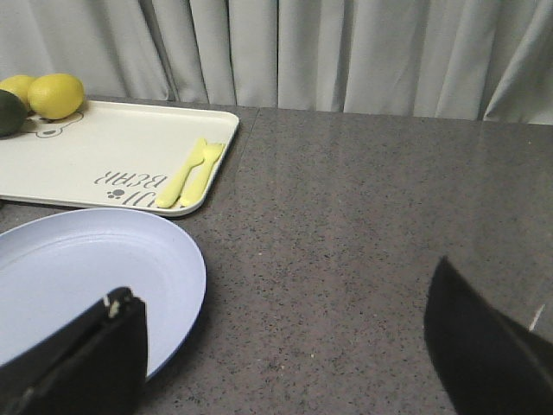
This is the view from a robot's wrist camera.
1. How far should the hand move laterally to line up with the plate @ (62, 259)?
21cm left
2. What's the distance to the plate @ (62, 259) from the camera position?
42cm
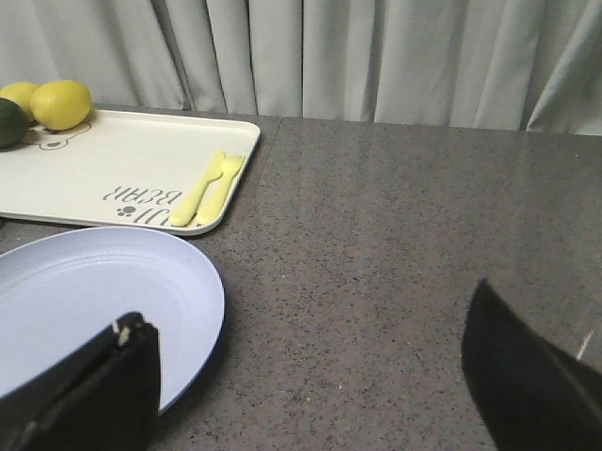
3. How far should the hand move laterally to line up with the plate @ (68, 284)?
21cm left
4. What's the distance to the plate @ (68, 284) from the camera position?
41cm
